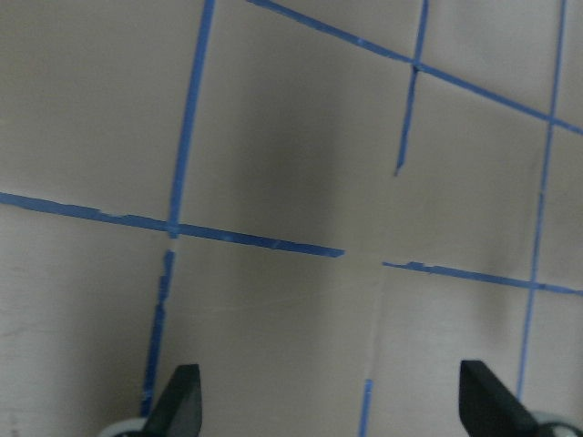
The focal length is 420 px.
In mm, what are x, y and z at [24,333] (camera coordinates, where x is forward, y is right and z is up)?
(352, -227, -97)

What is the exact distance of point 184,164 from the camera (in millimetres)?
399

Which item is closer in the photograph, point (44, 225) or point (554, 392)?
point (44, 225)

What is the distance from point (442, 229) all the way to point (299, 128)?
22.3 cm

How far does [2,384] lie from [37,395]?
2.9 centimetres

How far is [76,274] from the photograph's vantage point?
36.6cm

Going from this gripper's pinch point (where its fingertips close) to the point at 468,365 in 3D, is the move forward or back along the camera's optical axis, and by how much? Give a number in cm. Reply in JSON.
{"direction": "back", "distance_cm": 2.1}

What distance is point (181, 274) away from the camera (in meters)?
0.400

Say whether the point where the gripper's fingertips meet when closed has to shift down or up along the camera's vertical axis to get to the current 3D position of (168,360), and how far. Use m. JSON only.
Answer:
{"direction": "down", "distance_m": 0.076}

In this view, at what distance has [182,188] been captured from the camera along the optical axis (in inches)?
15.69

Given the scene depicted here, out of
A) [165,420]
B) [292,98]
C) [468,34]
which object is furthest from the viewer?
[468,34]

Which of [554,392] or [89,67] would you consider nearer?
[89,67]

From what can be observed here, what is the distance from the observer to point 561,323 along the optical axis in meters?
0.613

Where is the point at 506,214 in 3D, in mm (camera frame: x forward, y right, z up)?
(564, 283, 5)

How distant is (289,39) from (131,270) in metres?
0.278

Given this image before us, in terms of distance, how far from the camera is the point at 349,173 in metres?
0.468

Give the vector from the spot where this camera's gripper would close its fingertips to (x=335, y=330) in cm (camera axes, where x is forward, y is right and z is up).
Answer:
(30.7, 3.3, -6.7)

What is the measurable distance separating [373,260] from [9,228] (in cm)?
35.5

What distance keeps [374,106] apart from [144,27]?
251 mm

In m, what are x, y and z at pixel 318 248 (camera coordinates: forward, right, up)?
(0.456, 0.025, -0.034)

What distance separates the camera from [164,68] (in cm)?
38.9

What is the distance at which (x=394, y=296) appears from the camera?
497 millimetres

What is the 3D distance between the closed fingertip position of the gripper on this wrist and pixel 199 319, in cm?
27.2

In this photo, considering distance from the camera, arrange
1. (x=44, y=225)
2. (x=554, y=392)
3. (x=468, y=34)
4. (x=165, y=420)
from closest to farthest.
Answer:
(x=165, y=420), (x=44, y=225), (x=468, y=34), (x=554, y=392)

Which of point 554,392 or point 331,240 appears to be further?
point 554,392

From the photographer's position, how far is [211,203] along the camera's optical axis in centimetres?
40.9

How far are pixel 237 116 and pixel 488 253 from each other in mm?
370
